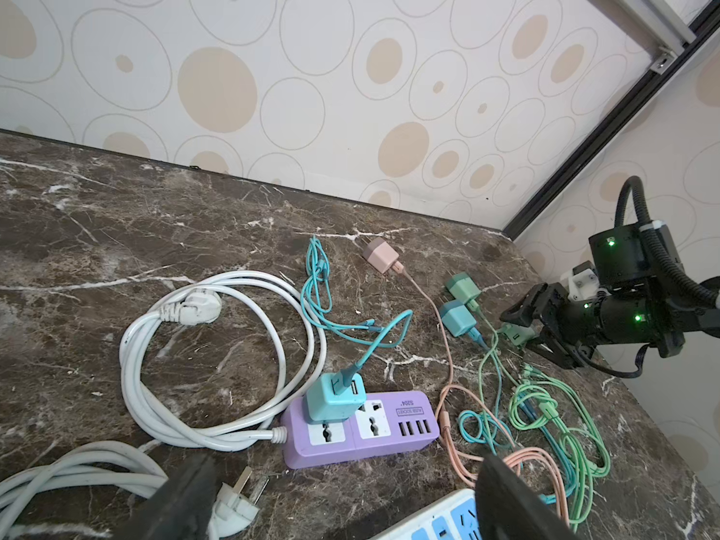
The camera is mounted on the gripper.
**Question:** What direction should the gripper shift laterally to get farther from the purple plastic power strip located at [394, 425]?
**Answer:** Left

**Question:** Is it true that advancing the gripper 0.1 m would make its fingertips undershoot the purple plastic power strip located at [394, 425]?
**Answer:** Yes

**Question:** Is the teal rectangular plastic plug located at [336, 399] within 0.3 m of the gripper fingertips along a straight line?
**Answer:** Yes

